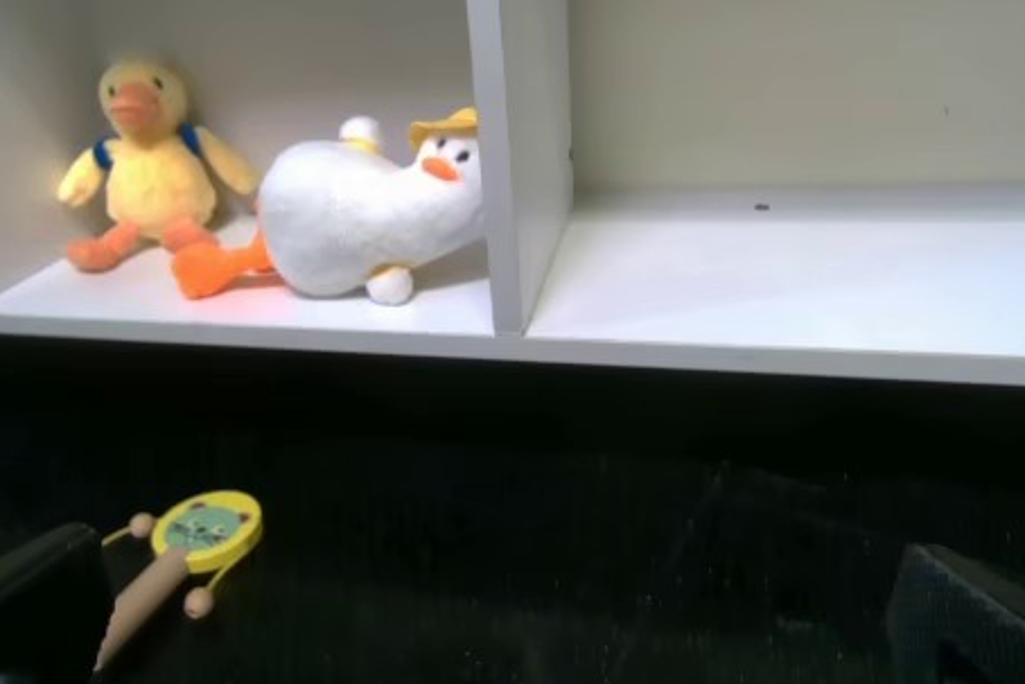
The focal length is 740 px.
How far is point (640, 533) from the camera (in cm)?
33.1
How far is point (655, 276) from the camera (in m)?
0.361
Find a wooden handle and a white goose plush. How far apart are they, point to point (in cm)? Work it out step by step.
Wooden handle: pixel (145, 606), depth ≈ 30.3 cm
White goose plush: pixel (364, 211), depth ≈ 34.3 cm
Offset in the image plane ≈ 18.8 cm
Depth offset = 34.3 - 30.3 = 4.0 cm
Total distance = √(offset in the image plane² + depth offset²) = √(18.8² + 4.0²) = 19.2 cm
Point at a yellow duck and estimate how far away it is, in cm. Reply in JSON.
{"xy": [147, 163], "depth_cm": 44.7}
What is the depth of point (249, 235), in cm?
44.8
